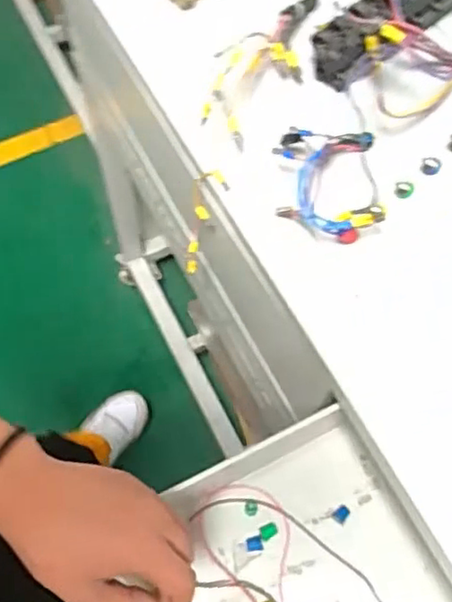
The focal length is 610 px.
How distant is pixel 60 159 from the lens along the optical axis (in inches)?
72.37

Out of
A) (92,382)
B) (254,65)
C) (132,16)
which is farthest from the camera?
(92,382)

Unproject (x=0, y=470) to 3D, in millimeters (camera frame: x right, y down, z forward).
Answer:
(-139, 105, 375)

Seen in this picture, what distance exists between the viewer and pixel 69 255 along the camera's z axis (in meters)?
1.775

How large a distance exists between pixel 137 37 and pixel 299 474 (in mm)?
607

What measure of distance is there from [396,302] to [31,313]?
143.9cm

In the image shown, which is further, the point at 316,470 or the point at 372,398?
the point at 316,470

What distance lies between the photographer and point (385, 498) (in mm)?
610

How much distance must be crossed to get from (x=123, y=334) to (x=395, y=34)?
1.350 meters

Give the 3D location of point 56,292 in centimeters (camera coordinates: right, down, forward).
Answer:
(-49.7, -2.5, 176.7)

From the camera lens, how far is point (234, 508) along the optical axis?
1.993 feet

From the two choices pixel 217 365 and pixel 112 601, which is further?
pixel 217 365

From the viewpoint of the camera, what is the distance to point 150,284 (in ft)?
5.156

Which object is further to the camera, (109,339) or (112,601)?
(109,339)

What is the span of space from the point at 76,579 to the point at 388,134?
0.391m

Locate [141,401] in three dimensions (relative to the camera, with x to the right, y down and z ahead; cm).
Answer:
(-19.8, 23.5, 142.8)

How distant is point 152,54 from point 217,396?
0.844 metres

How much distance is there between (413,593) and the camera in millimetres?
570

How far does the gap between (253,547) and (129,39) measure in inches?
26.30

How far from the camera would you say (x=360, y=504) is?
1.978ft

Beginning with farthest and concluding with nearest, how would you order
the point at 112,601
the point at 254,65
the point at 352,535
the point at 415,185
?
1. the point at 352,535
2. the point at 254,65
3. the point at 415,185
4. the point at 112,601

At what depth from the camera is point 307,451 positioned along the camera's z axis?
62.3cm

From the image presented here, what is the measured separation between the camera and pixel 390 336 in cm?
51.1
